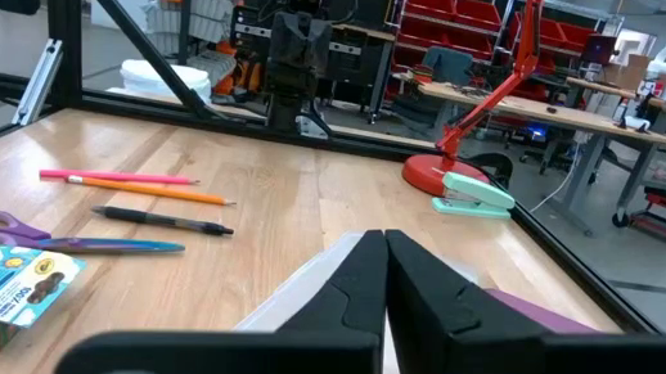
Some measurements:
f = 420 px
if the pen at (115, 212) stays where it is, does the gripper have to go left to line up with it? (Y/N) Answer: Y.
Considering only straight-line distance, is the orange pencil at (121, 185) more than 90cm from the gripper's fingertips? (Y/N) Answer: N.
